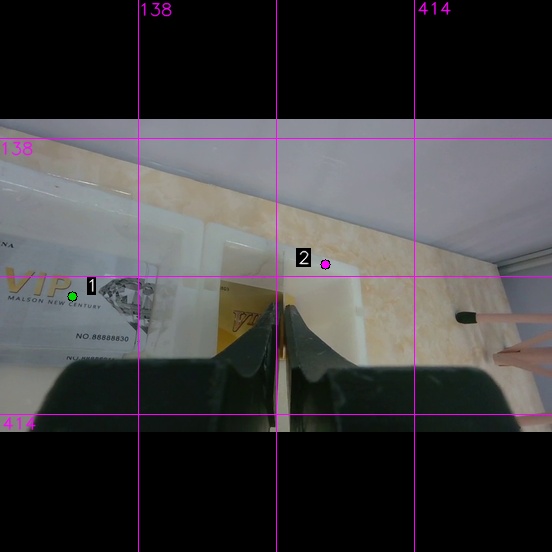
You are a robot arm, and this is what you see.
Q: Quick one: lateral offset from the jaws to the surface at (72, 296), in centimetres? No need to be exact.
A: Around 11 centimetres to the left.
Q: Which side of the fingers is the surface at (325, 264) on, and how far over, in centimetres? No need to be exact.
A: 3 centimetres to the right, roughly.
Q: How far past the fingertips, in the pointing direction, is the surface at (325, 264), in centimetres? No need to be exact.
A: Around 5 centimetres to go.
